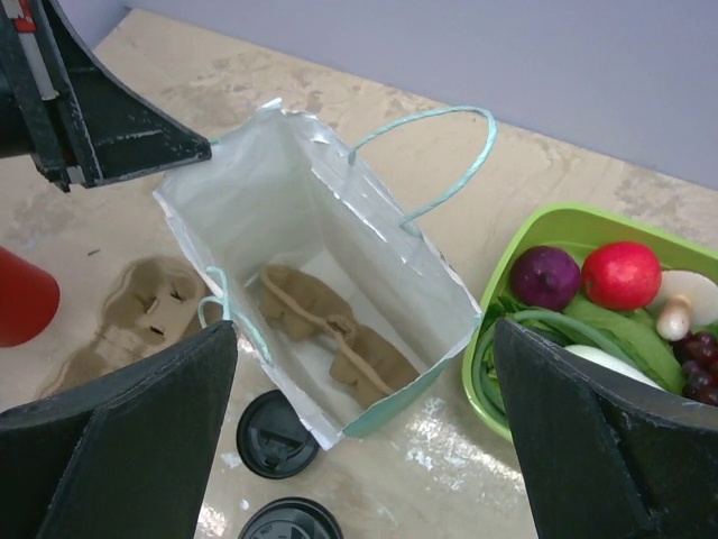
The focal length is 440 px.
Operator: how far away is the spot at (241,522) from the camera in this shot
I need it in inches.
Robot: 17.9
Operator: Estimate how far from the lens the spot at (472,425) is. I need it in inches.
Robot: 19.1
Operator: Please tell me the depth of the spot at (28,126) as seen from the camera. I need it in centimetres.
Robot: 22.2
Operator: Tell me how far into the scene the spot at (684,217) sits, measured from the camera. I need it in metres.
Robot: 0.577
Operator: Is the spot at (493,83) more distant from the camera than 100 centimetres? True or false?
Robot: False
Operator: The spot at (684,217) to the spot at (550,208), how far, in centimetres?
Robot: 22.8
